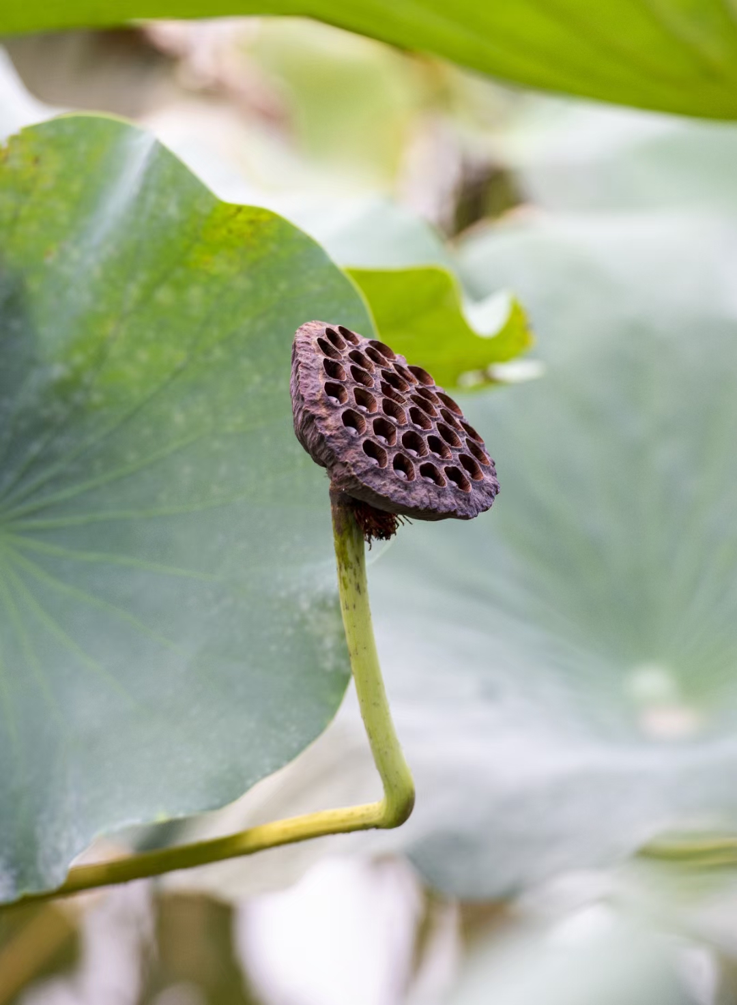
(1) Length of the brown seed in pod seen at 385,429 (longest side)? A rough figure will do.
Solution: 10 cm
